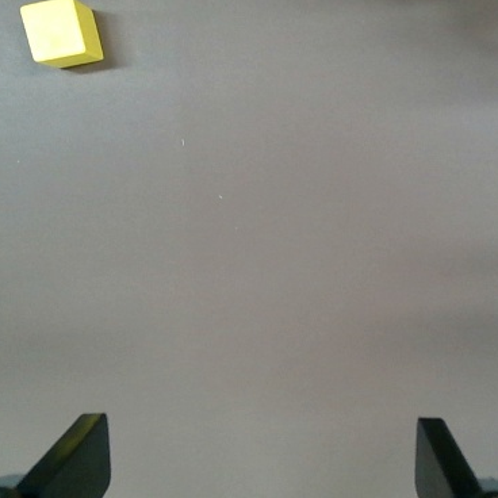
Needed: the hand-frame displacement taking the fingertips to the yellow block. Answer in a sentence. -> Expressed in the hand's own frame, the displacement to the yellow block is 202 millimeters to the left, 216 millimeters up and 329 millimeters forward.
